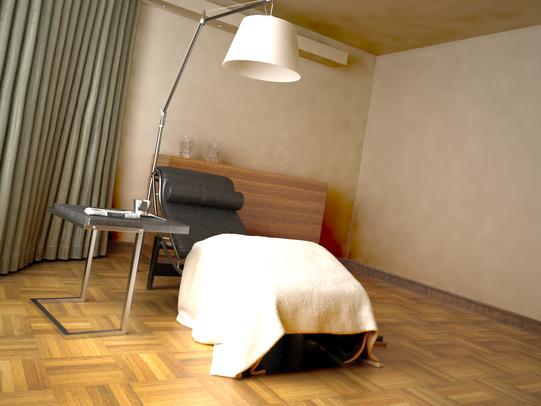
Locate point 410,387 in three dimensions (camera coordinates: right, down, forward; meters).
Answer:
(0.62, 0.82, 2.24)

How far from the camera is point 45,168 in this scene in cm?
316

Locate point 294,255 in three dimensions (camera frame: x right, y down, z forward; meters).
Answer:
(0.12, 0.26, 2.42)

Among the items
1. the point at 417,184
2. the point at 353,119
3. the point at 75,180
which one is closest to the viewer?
the point at 75,180

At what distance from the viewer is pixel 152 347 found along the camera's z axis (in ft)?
7.21

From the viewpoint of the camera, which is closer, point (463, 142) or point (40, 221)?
point (40, 221)

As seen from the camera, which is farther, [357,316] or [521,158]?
[521,158]

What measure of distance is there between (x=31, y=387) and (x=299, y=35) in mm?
3926

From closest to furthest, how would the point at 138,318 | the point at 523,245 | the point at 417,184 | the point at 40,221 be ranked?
the point at 138,318 → the point at 40,221 → the point at 523,245 → the point at 417,184

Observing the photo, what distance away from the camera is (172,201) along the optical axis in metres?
3.22

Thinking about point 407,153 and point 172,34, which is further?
point 407,153

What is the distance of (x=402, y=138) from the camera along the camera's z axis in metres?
5.12

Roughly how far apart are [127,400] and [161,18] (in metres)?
3.42

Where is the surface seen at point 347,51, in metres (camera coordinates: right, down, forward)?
(0.87, -1.69, 5.33)

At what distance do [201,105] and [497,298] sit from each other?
3061mm

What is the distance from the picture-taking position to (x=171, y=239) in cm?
301

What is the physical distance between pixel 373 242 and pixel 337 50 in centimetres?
209

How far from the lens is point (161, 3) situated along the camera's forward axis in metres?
4.01

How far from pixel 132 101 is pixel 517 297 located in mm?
3558

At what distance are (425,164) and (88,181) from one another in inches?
124

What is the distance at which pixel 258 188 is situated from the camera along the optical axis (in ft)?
14.5

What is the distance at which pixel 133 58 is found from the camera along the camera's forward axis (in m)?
4.09

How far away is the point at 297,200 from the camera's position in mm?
4649
